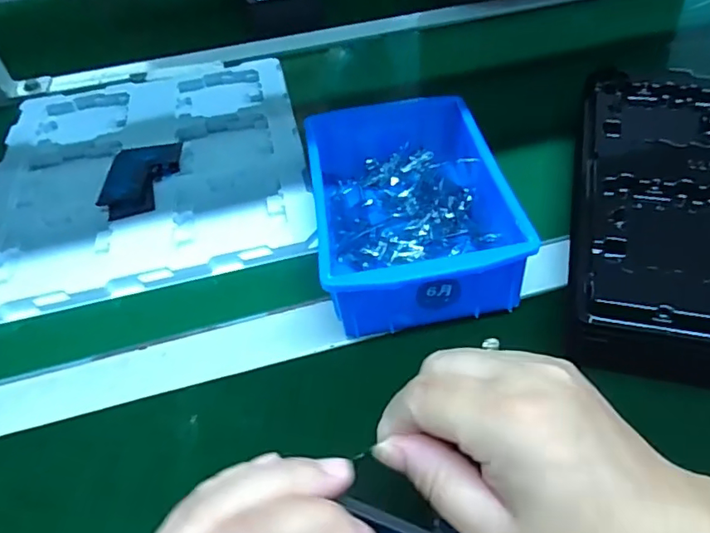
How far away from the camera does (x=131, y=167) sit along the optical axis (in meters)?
0.508

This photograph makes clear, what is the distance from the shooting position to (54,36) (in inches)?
33.00

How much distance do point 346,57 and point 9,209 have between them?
0.577 metres

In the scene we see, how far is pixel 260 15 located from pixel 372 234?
0.477 metres

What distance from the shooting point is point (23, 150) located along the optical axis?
0.568 metres

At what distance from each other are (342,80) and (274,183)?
0.503m

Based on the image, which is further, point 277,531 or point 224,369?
point 224,369

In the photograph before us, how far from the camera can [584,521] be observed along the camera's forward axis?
161 mm

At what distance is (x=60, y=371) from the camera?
1.279 feet

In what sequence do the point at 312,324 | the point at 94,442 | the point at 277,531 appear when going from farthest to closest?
the point at 312,324, the point at 94,442, the point at 277,531

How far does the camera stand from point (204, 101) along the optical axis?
61.9 cm

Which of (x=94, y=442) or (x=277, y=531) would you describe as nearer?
(x=277, y=531)

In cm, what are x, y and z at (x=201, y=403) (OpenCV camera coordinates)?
(-9.4, 8.5, 34.7)

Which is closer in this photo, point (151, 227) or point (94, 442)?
point (94, 442)

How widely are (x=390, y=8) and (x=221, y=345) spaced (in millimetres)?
604

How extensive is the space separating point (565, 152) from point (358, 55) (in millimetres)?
528

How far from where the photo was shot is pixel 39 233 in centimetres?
48.4

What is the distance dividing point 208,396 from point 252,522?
209 millimetres

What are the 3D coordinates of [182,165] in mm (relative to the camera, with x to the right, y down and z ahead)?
(-157, -93, 519)

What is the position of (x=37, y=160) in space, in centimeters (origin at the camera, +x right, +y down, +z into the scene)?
(-30.4, -10.2, 55.5)

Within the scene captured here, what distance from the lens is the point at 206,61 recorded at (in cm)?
67.8

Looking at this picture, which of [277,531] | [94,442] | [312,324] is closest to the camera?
[277,531]

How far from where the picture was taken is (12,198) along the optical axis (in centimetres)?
51.9
